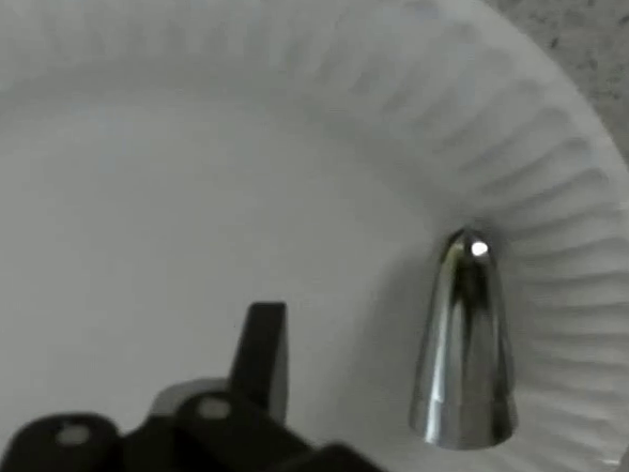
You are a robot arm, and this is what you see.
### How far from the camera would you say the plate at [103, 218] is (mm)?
182mm

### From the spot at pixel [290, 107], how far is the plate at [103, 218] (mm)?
52mm

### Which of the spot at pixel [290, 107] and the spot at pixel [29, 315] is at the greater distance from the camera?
the spot at pixel [29, 315]

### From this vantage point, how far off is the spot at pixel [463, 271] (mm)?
181mm

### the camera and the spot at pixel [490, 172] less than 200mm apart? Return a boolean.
true

